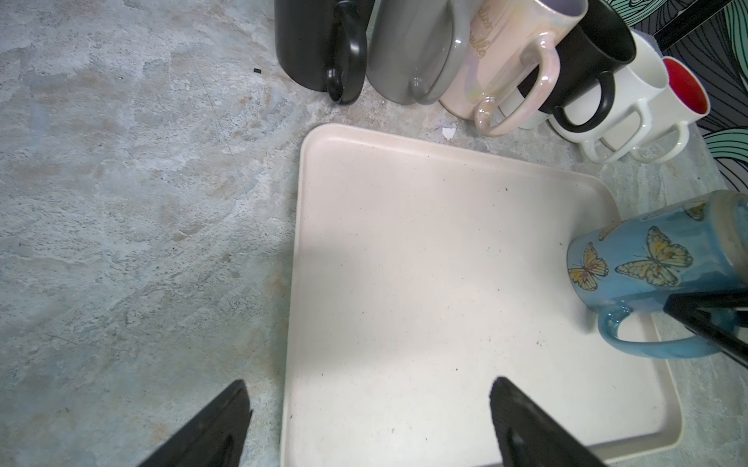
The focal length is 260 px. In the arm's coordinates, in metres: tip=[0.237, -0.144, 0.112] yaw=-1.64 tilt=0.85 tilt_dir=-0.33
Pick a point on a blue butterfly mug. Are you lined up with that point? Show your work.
Blue butterfly mug: pixel (647, 259)
Spot straight below the gripper: (327, 363)
Offset right in the picture ~ 0.249 m
Offset up in the picture ~ 0.072 m
Picture right, in the arm's axes = (cos(yaw), sin(yaw)) = (cos(-1.64), sin(-1.64)) = (-0.069, -0.998)
Picture up, in the arm's axes = (-sin(yaw), cos(yaw)) = (0.998, -0.069)
Move = offset right * picture right + offset up * picture up = 0.249 * (-0.069, -0.998) + 0.072 * (0.998, -0.069) = (0.055, -0.253) m
Target = tip + move = (0.237, -0.144) + (0.055, -0.253) = (0.292, -0.397) m
Length of the move = sqrt(0.055**2 + (-0.253)**2) = 0.259 m
Lined up (within 0.02 m)? 0.259 >= 0.02, so no
